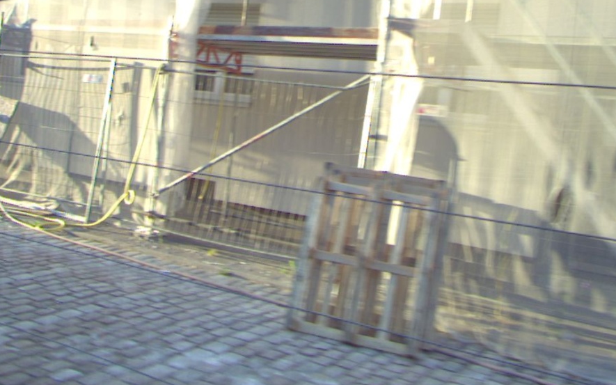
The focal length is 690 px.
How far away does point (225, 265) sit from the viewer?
281 inches

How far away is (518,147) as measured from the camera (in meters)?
7.82

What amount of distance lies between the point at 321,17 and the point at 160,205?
10.4 ft

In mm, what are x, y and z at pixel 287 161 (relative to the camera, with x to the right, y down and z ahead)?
(-291, -405, 9284)

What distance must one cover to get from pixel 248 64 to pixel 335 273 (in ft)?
17.3

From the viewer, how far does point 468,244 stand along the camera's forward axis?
26.6 feet

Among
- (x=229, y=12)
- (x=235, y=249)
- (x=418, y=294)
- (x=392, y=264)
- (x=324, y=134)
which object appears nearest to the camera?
(x=392, y=264)

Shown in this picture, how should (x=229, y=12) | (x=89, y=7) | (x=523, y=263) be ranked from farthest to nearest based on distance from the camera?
(x=89, y=7), (x=229, y=12), (x=523, y=263)

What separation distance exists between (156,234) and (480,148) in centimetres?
389

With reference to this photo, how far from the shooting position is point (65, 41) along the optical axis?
32.4 ft

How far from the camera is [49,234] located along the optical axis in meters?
7.84

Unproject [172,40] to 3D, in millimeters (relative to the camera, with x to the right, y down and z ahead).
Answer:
(-1599, -1724, 7929)

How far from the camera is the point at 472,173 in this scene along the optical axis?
807 centimetres

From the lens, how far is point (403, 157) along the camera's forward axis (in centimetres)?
597

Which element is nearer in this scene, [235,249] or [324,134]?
[235,249]

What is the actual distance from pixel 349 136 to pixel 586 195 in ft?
13.4

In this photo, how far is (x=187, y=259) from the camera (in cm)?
723

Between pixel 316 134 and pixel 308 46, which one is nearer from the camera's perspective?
pixel 308 46

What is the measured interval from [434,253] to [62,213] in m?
5.72

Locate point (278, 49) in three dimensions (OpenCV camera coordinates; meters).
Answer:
(-0.35, -1.63, 8.03)

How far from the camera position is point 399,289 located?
18.1 feet

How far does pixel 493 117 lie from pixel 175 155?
3.74 metres

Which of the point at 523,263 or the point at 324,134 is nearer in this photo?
the point at 523,263
